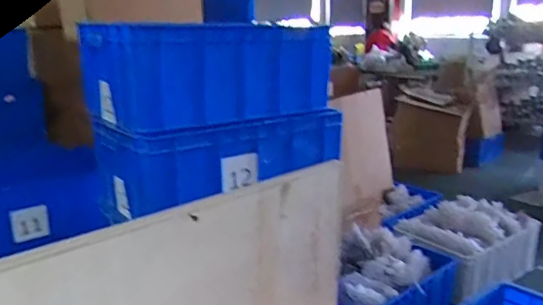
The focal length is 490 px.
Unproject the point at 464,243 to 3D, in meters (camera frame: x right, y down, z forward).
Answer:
(0.923, 0.437, 2.334)

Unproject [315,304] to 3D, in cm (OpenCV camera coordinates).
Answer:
(7.5, 25.6, 82.2)

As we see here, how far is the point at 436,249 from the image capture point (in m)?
2.256

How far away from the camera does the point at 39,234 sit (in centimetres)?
162.1

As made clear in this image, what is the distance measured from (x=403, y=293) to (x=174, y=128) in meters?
1.213

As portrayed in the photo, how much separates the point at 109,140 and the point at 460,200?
207.5 centimetres

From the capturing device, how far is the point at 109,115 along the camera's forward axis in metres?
1.271

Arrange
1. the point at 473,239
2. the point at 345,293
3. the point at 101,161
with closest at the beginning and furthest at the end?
1. the point at 101,161
2. the point at 345,293
3. the point at 473,239

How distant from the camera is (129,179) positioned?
1.190 meters

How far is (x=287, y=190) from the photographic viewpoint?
70.1 cm

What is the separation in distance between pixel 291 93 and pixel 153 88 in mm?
415

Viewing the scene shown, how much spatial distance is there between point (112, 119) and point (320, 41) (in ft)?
1.928

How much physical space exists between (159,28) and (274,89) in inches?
14.25

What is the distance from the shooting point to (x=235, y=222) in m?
0.636

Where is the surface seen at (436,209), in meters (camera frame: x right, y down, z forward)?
(0.901, 0.313, 2.659)

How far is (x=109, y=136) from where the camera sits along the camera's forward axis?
122.2 cm

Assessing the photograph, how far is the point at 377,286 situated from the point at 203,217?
1461mm

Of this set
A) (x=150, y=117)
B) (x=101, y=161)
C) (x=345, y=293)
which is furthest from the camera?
(x=345, y=293)

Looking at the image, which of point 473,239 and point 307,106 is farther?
point 473,239

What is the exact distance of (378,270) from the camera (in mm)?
1972

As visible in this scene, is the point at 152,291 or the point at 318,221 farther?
the point at 318,221

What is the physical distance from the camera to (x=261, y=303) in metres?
0.733

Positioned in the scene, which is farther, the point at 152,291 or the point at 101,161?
the point at 101,161
